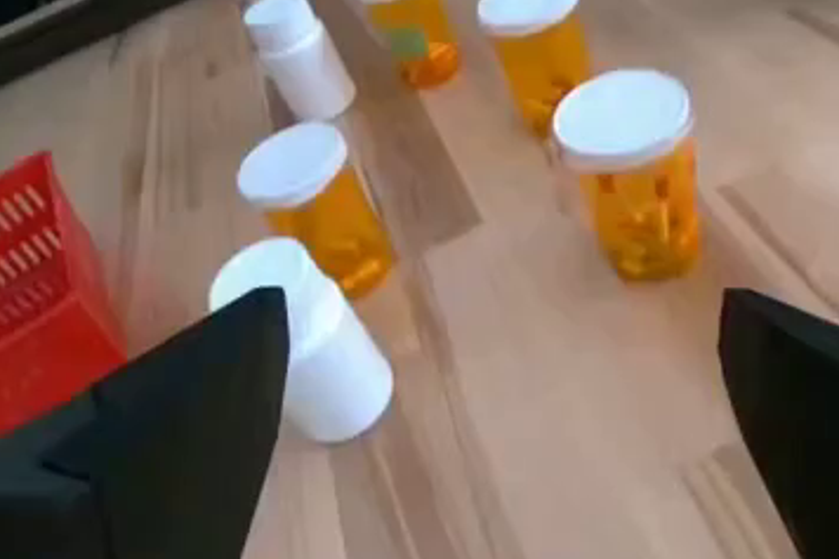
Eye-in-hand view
is the basket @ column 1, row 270 left of the jaws
a. No
b. Yes
b.
fingertips to the basket, forward component along the gripper's pointing direction only?
a. 110 centimeters
b. 27 centimeters
c. 55 centimeters
d. 223 centimeters
b.
